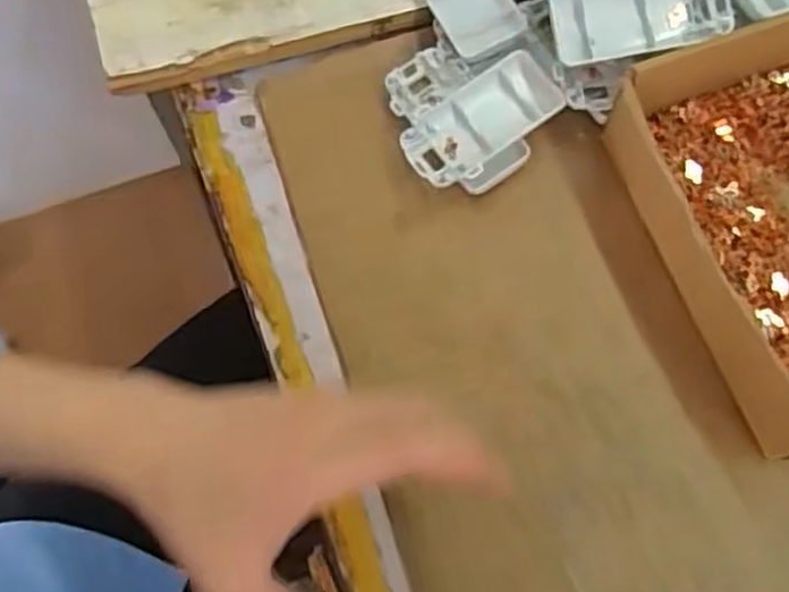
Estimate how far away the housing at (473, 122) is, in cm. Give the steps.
Endpoints: (419, 177), (554, 79)
Physical span ≈ 10.0 cm
Span in the image = √((554 − 419)² + (177 − 79)²) = 167 px
Focal length ≈ 810 px
Distance from the camera = focal length × physical span ÷ span in the image = 810 × 10.0 ÷ 167 = 48.5 cm
